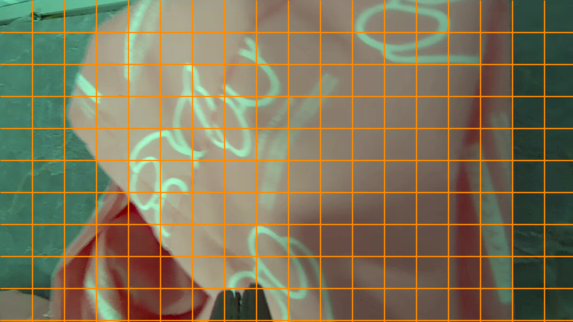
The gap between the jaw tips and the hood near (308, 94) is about 0.065m.
